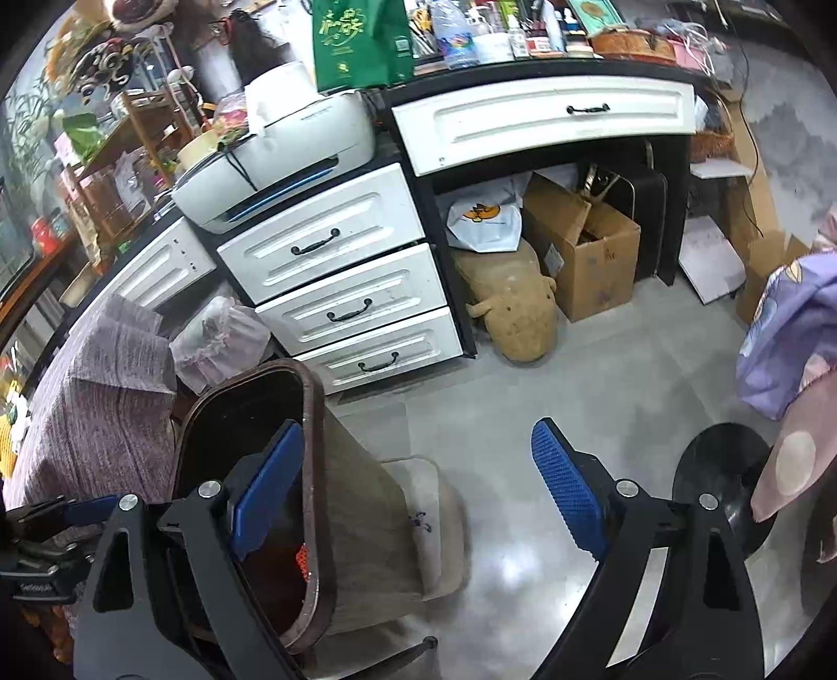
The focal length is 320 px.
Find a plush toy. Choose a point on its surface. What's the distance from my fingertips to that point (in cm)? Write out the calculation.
Where the fingertips would meet: at (423, 427), depth ≈ 12.9 cm
Plush toy: at (516, 301), depth ≈ 75.3 cm
Ahead = object depth - fingertip depth = 75.3 - 12.9 = 62.4 cm
Right of the fingertips ≈ 23.0 cm
Down from the fingertips ≈ -12.8 cm
Straight-line distance = √(ahead² + right² + down²) = √(62.4² + 23.0² + (-12.8)²) = 67.7 cm
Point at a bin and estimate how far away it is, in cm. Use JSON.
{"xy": [347, 508], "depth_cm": 28.9}
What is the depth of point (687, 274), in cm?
81.0
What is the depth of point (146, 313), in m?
0.37
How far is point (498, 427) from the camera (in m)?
0.77
